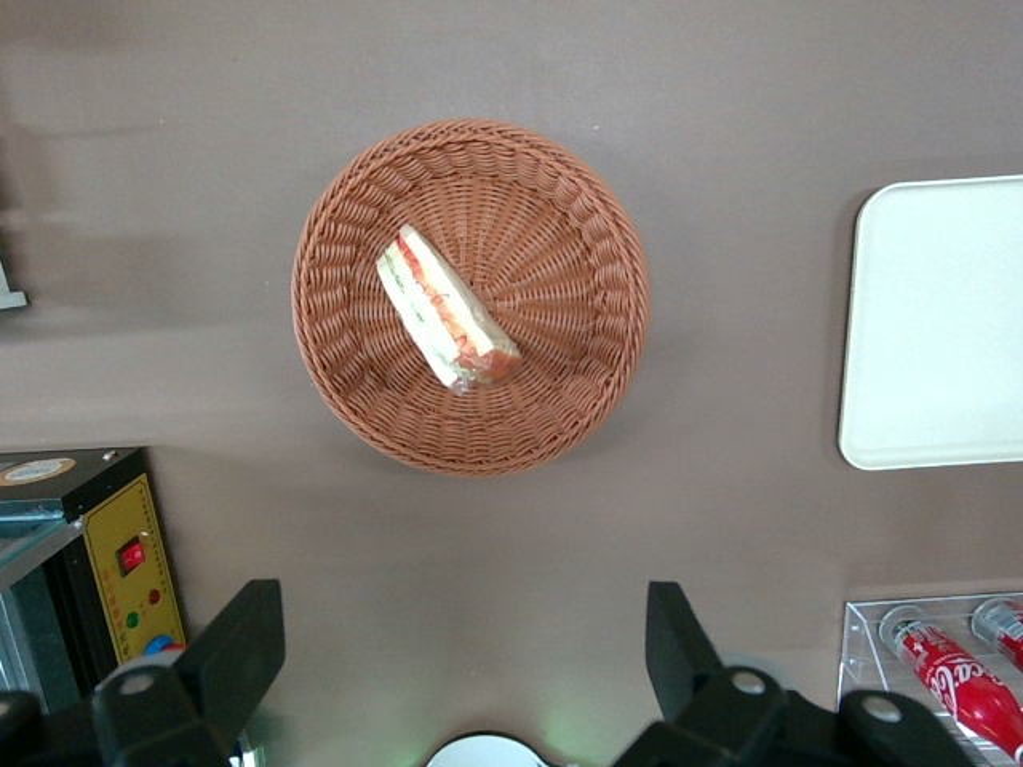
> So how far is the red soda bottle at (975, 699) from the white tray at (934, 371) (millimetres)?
Roughly 291 mm
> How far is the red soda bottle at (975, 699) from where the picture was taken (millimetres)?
Roughly 541 mm
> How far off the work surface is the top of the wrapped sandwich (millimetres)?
Roughly 131 mm
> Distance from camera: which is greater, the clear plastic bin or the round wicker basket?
The clear plastic bin
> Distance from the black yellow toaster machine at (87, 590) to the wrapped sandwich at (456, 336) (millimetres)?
Roughly 371 mm
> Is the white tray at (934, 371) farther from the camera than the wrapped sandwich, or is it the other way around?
The white tray
